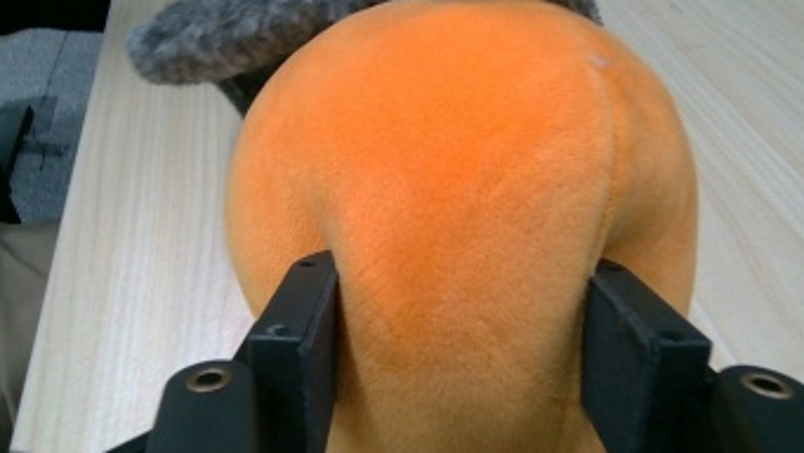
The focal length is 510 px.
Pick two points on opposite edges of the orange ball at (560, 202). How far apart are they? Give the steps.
Actual size ≈ 7.0 cm
Edge pixels: (344, 320), (686, 134)
Apparent size = √((686 - 344)² + (320 - 134)²) = 389 px
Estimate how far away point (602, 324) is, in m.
0.077
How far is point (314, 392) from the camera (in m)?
0.072
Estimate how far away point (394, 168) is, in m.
0.083
